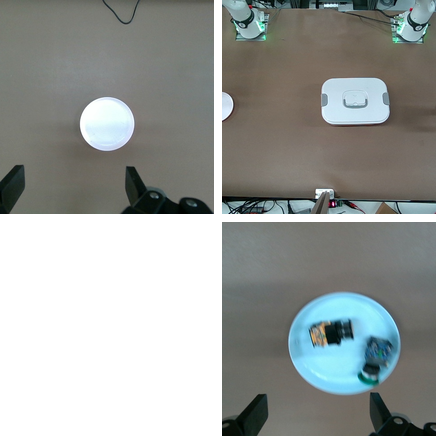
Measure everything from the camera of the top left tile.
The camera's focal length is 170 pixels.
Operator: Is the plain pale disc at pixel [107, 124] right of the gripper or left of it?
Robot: Should be right.
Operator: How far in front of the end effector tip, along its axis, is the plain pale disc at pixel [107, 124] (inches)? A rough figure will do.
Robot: 17 in more.
